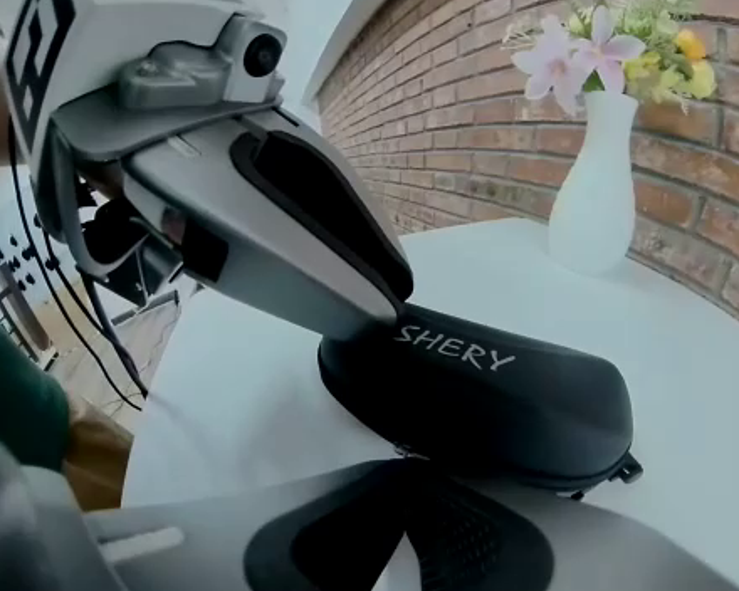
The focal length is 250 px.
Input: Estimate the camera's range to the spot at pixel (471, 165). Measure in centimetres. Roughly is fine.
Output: 58 centimetres
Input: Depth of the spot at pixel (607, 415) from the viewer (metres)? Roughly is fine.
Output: 0.06 metres
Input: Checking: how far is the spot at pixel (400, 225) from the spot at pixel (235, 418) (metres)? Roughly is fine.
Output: 1.04 metres
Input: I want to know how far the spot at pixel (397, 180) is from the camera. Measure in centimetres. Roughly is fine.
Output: 101 centimetres
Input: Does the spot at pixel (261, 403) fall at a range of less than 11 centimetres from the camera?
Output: no
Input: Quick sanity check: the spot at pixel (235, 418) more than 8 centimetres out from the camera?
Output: yes
